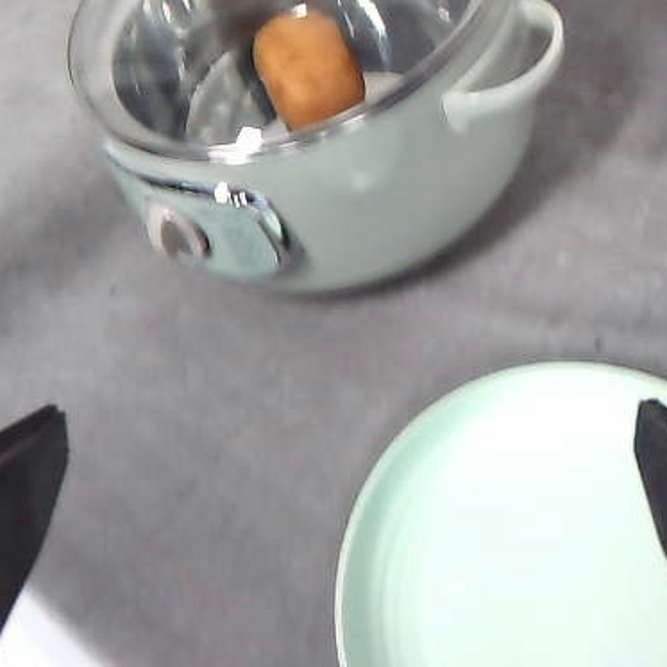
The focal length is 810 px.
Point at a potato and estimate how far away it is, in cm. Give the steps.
Position in the image: (303, 58)
Edges: (264, 86), (346, 45)
Apparent span = sqrt((346 - 264)^2 + (86 - 45)^2) = 92 px
Physical span: about 5.2 cm
Depth = focal length * physical span / apparent span = 810 * 5.2 / 92 = 45.8 cm
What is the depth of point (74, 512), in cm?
43.5
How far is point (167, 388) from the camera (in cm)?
46.4
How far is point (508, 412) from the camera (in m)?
0.387
